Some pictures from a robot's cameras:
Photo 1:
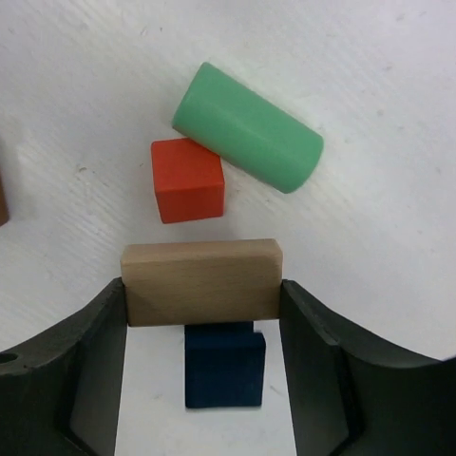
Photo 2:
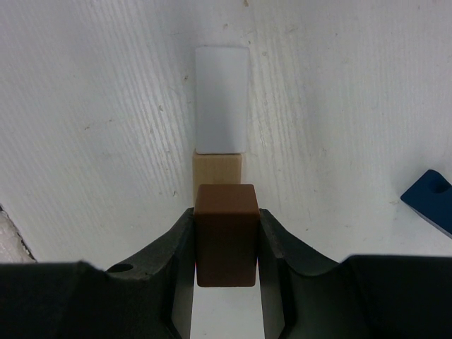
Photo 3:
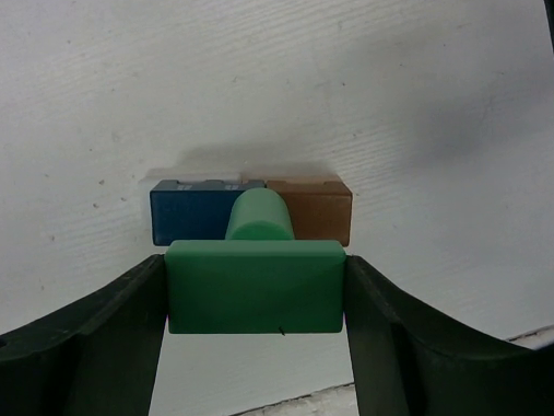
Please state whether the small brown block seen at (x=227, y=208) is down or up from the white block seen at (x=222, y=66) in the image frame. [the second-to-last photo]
down
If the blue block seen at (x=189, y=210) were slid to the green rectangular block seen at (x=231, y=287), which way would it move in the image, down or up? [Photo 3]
down
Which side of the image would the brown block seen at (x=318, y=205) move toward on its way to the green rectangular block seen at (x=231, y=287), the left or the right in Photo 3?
left
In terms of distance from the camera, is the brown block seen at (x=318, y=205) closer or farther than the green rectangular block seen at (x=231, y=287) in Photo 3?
farther
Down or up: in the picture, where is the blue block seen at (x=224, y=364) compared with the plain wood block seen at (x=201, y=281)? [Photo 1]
down
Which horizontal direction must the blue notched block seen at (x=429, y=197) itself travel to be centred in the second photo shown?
left
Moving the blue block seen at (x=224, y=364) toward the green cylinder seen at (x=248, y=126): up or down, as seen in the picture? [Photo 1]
up
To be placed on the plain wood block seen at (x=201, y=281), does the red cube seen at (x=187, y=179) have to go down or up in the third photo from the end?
down
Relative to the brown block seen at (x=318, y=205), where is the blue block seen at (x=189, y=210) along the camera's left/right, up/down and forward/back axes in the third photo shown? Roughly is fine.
left by 68 millimeters / down by 3 millimeters / back by 2 millimeters
